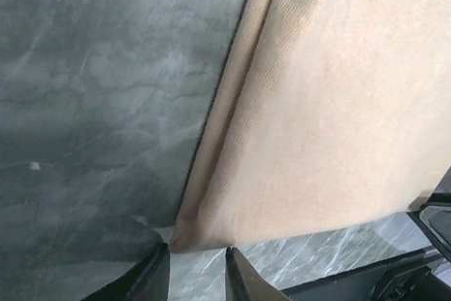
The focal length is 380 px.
1. How far are the gripper fingertips from the tan fabric at x=361, y=79, in millimeters?
The tan fabric at x=361, y=79 is located 96 millimeters from the end effector's fingertips.
